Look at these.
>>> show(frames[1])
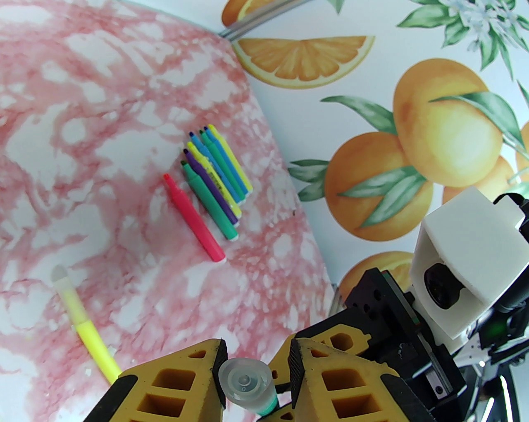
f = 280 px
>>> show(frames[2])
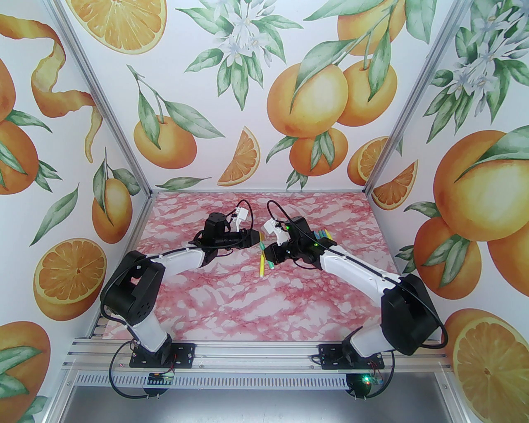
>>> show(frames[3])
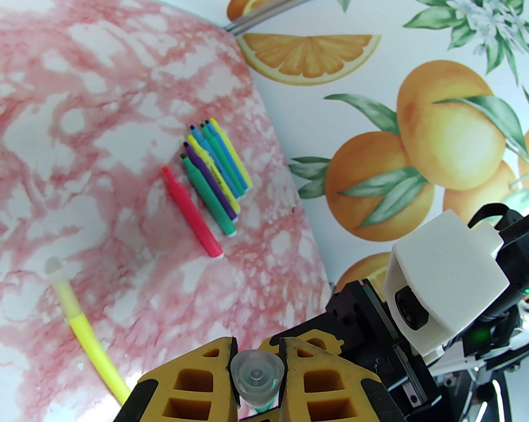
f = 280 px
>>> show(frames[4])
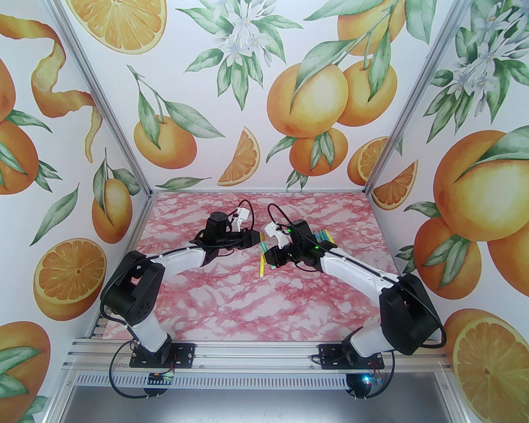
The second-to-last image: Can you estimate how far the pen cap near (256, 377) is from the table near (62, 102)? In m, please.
0.257 m.
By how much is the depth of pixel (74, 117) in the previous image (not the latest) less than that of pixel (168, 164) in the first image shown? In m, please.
0.106 m.
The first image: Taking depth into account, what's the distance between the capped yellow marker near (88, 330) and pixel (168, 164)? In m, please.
0.204 m.
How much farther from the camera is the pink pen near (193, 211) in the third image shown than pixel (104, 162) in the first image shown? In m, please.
0.071 m.
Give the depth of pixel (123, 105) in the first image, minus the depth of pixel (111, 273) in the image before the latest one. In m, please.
0.058 m.
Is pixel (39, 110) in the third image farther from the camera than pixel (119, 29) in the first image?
No.
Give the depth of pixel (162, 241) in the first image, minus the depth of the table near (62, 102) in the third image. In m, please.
0.081 m.
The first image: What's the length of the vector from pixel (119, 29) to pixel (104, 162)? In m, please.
0.209 m.
